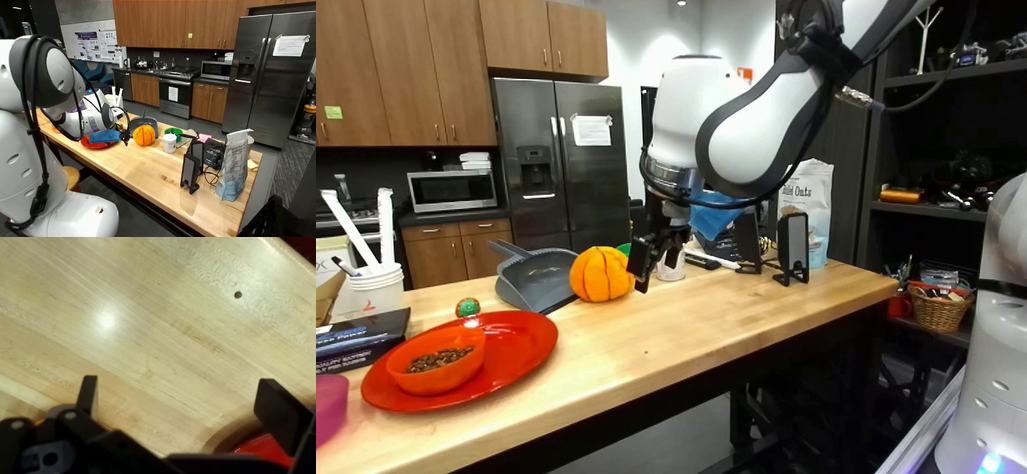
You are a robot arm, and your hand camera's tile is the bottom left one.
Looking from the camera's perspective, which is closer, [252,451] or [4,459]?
[4,459]

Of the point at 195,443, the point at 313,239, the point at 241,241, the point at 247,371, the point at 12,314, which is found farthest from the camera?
the point at 313,239

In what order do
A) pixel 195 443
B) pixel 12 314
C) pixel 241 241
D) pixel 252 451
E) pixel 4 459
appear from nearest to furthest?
1. pixel 4 459
2. pixel 241 241
3. pixel 12 314
4. pixel 252 451
5. pixel 195 443

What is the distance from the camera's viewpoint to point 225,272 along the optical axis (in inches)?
9.20

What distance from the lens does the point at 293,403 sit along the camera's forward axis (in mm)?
137

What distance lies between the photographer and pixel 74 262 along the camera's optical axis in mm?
229

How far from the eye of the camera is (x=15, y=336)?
0.28 metres

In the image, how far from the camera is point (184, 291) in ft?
0.80

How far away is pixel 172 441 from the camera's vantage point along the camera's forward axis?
361 millimetres

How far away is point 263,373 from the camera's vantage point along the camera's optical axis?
0.958ft

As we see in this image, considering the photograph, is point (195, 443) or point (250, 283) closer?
point (250, 283)

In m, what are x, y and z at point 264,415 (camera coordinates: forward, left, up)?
(0.159, -0.055, -0.031)

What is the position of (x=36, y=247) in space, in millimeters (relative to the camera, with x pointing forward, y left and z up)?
(221, 96, 86)

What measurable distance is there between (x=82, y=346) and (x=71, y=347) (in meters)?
0.01

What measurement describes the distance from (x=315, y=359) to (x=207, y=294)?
12.0 centimetres

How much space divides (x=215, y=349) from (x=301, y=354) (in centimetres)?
7.5

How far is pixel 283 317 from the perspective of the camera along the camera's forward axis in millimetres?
255

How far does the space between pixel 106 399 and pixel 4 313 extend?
0.14 meters

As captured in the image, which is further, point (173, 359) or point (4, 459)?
point (173, 359)

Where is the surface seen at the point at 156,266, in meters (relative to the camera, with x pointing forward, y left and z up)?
(0.231, 0.001, 0.071)

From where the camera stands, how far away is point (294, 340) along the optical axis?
268mm

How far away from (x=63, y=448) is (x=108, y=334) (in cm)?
17.4

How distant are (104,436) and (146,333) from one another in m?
0.18
